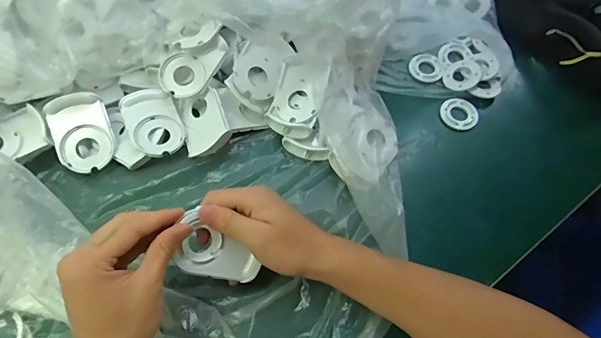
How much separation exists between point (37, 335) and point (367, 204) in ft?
1.08

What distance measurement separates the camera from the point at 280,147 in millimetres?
450

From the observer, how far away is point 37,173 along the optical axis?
0.43 metres

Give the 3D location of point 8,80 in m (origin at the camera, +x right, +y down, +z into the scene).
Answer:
(-0.311, -0.094, 0.418)

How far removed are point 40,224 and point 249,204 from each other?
7.58 inches

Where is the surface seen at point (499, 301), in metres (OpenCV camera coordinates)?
(0.163, 0.109, 0.323)

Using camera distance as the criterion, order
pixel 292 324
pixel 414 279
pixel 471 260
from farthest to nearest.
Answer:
pixel 471 260
pixel 292 324
pixel 414 279

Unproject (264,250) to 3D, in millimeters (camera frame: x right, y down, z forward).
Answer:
(-29, 66, 319)

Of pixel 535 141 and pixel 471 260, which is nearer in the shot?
pixel 471 260

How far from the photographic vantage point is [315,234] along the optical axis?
1.121 ft

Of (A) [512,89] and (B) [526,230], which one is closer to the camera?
(B) [526,230]

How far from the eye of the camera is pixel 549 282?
4.027ft

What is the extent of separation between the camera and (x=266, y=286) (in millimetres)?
376

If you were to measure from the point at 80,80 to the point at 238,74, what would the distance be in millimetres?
191

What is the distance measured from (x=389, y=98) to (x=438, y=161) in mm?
97

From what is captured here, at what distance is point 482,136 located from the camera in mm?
470

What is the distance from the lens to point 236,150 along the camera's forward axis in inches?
17.42

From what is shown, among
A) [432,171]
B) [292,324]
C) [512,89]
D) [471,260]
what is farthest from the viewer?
[512,89]

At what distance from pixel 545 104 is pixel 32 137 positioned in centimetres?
58.7

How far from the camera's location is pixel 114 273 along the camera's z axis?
0.28 meters

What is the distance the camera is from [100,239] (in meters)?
0.28

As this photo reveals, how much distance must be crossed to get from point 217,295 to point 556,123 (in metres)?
0.44
